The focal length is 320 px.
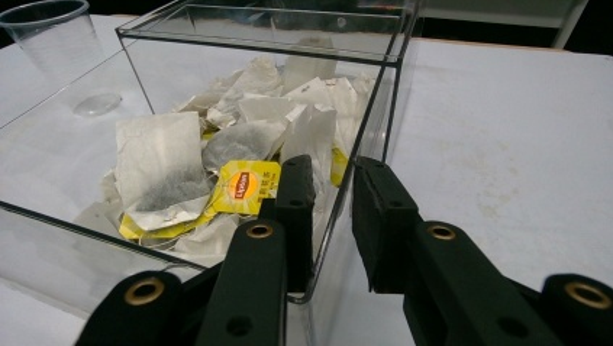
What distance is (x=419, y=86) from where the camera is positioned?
12.96 inches

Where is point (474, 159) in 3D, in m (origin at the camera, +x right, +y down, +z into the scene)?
(0.131, -0.010, 0.244)

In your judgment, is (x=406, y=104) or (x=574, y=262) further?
(x=406, y=104)

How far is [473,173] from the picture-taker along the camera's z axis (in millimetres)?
235

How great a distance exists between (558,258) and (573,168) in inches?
3.57

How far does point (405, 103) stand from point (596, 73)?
21.9cm

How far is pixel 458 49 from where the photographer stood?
38.7 centimetres

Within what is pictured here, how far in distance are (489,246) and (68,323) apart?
244 millimetres

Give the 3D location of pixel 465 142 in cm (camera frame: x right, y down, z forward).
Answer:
(13.2, -2.5, 26.0)

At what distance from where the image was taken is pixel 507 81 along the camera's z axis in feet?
1.076

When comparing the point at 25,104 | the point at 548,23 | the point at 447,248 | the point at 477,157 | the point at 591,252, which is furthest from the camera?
the point at 548,23

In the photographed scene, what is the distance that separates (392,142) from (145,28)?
7.62 inches

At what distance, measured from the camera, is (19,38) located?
257 millimetres

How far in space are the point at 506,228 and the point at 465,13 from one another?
1.753m

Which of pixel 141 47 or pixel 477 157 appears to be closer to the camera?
pixel 141 47

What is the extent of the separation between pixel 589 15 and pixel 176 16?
78.62 inches

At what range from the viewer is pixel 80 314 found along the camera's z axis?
171mm

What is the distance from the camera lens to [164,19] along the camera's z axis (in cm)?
19.6

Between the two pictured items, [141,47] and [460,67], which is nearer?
[141,47]

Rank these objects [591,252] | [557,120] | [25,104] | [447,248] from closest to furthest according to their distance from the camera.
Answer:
[447,248] < [591,252] < [557,120] < [25,104]

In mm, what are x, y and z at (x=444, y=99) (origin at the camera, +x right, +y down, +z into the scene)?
(136, -73, 309)

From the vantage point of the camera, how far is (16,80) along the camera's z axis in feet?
1.267

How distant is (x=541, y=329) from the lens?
4.5 cm
